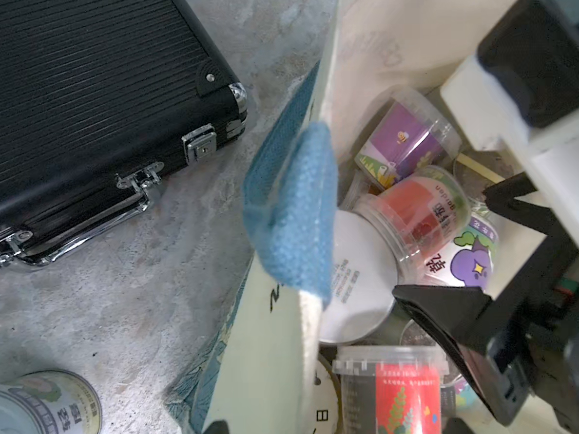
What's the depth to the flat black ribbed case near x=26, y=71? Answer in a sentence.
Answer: The z-distance from the camera to the flat black ribbed case near x=26, y=71 is 10.0 inches.
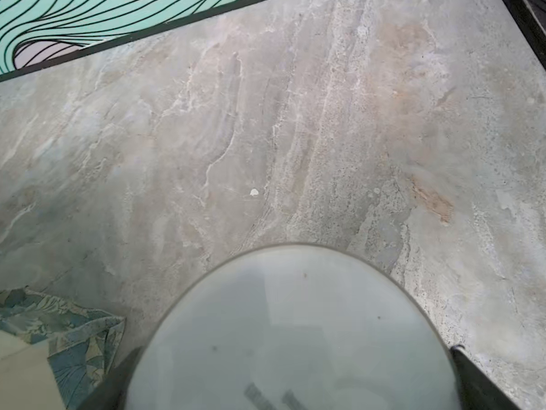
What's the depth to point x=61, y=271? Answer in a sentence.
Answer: The z-distance from the camera to point x=61, y=271 is 13.5 inches.
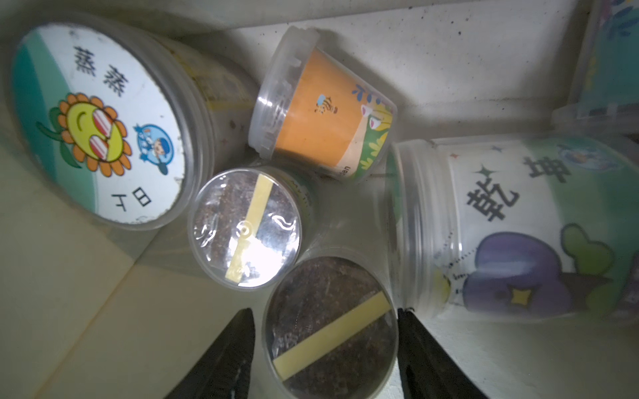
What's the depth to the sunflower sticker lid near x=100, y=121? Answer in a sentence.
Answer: The z-distance from the camera to the sunflower sticker lid near x=100, y=121 is 3.5 inches.
